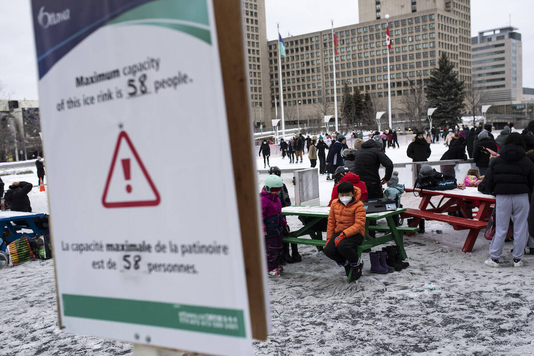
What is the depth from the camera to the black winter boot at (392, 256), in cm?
653.5
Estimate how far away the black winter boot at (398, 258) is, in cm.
662.1
